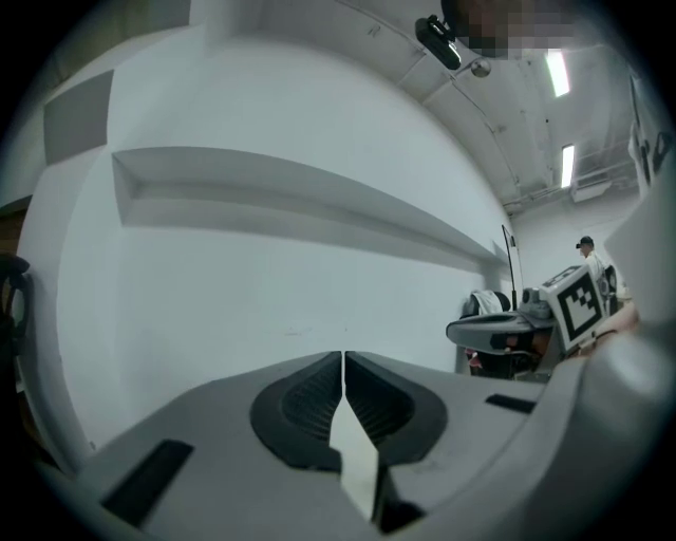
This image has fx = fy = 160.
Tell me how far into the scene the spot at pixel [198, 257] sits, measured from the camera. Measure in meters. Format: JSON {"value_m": 0.356}
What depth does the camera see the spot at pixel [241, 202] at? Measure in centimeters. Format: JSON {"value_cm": 43.0}
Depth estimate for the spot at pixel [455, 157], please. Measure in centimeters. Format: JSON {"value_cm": 106.1}
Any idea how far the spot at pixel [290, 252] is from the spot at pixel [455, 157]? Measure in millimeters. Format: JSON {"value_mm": 1627}
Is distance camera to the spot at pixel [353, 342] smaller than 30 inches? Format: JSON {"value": true}
